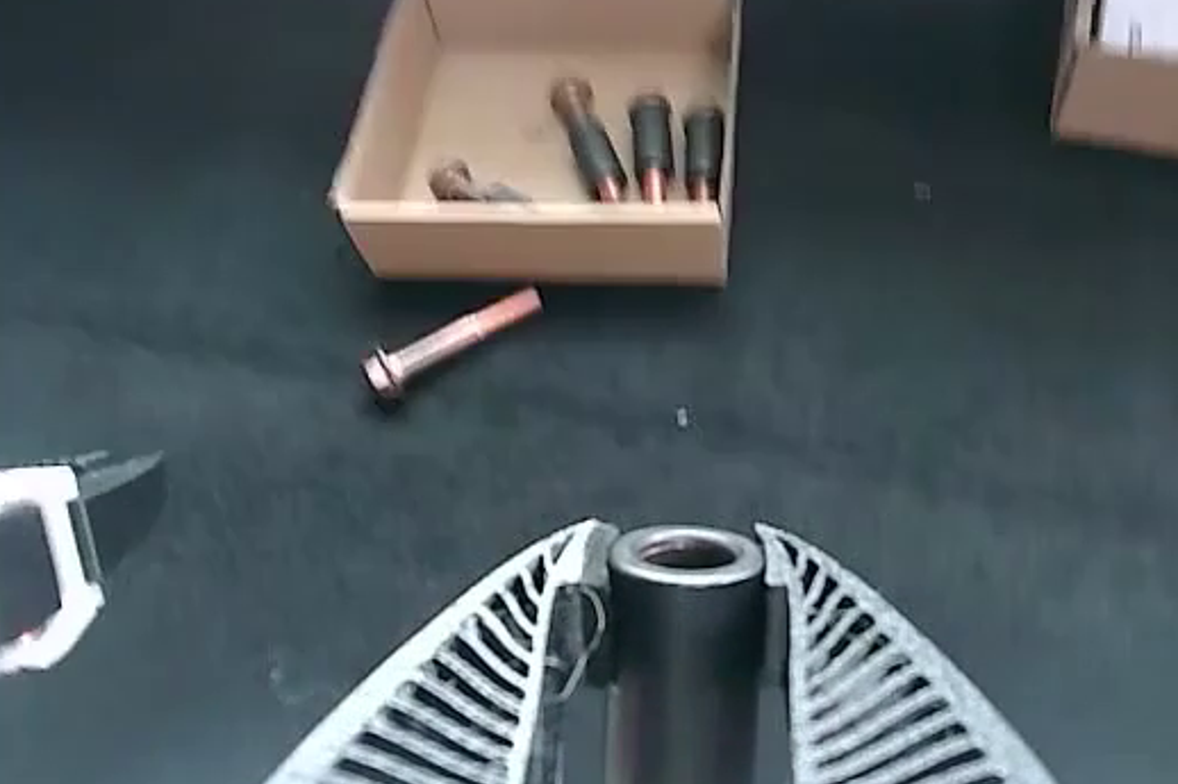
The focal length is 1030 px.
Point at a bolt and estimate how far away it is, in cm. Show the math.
Position in the image: (453, 344)
Endpoints: (368, 385), (529, 287)
Span in the image = sqrt((529 - 368)^2 + (385 - 287)^2) = 188 px
Real span: about 8.0 cm
Distance from the camera = focal length * real span / span in the image = 1030 * 8.0 / 188 = 43.8 cm
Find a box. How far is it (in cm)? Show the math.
Position in the image: (533, 242)
Endpoints: (354, 116), (732, 123)
Span in the image = sqrt((732 - 354)^2 + (123 - 116)^2) = 378 px
Real span: about 16.6 cm
Distance from the camera = focal length * real span / span in the image = 1030 * 16.6 / 378 = 45.2 cm
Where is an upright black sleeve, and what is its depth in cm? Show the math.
Position in the image: (687, 712)
Endpoints: (616, 692), (759, 696)
Span in the image = sqrt((759 - 616)^2 + (696 - 692)^2) = 143 px
Real span: about 1.8 cm
Distance from the camera = focal length * real span / span in the image = 1030 * 1.8 / 143 = 13.0 cm
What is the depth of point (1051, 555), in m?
0.37
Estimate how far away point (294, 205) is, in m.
0.47
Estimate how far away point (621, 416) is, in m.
0.41
